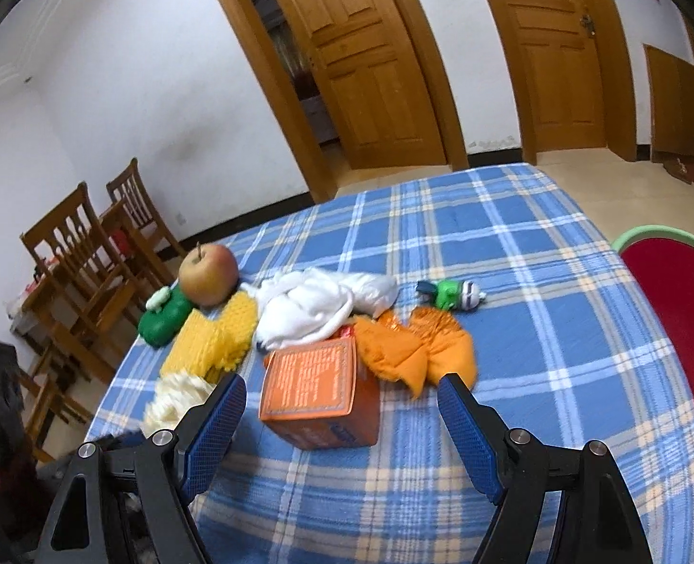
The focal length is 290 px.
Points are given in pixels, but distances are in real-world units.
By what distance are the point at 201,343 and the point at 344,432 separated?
14.2 centimetres

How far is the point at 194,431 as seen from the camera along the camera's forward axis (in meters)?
0.074

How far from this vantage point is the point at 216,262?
282mm

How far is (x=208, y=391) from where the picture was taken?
139 millimetres

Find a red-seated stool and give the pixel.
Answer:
[685, 330]

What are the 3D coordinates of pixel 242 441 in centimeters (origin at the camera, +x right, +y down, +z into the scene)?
(-6.9, 10.3, 16.4)

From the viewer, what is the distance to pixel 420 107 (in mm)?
1543

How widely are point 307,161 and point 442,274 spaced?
165.2 centimetres

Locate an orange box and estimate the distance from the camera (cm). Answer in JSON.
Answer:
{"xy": [313, 392], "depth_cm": 12.8}

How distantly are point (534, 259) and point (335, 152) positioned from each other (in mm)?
2850

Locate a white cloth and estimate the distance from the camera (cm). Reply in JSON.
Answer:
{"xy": [313, 300], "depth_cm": 17.6}

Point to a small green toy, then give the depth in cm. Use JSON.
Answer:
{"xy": [451, 296], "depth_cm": 18.0}

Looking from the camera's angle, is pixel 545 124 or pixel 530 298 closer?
pixel 530 298

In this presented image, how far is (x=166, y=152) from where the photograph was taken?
1642 millimetres

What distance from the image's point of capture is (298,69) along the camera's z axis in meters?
2.399

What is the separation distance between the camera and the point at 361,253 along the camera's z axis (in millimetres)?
280

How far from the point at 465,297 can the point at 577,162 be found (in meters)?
1.915

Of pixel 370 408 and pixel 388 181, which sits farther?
pixel 388 181

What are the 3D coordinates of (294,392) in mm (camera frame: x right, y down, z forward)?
(-25, 52, 131)

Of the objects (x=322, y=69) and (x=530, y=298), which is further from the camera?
(x=322, y=69)

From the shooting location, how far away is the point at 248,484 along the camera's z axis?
0.139 meters
